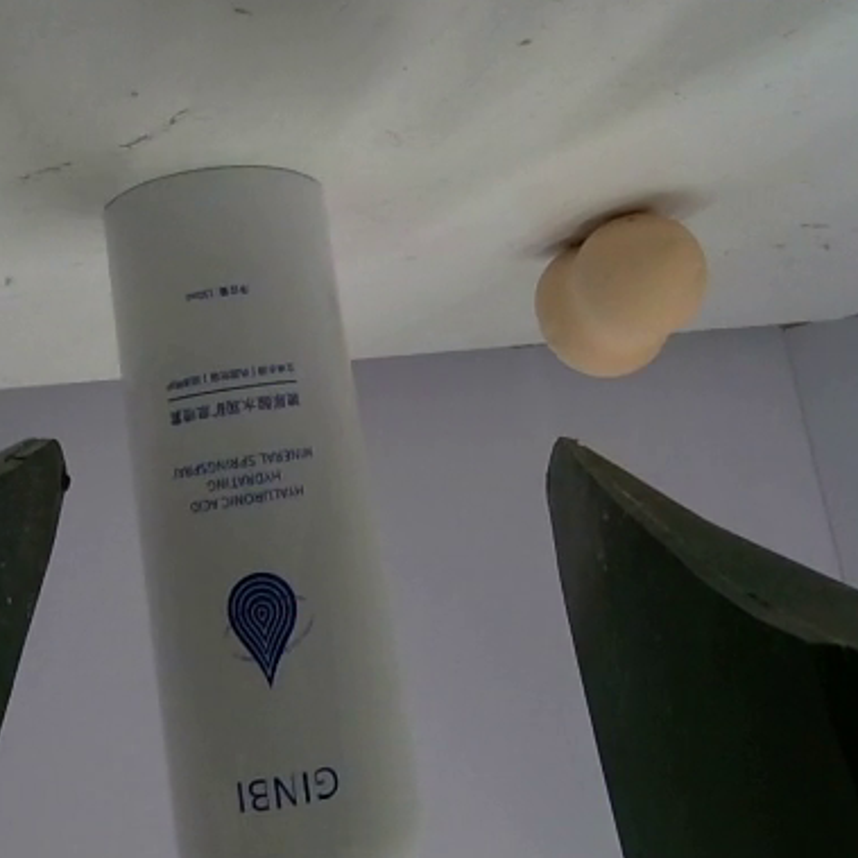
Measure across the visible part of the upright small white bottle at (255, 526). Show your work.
Physical size ≈ 4.0 cm
Endpoints: (143, 540), (370, 512)
Size in pixels = √((370 − 143)² + (540 − 512)²) = 229 px
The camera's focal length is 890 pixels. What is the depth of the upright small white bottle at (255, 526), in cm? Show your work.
Depth = focal length × physical size / size in pixels = 890 × 4.0 / 229 = 15.5 cm
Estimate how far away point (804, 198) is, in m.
0.246
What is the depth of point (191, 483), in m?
0.150
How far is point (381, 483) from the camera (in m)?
0.484
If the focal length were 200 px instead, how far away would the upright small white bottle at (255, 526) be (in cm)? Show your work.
Depth = focal length × physical size / size in pixels = 200 × 4.0 / 229 = 3.5 cm
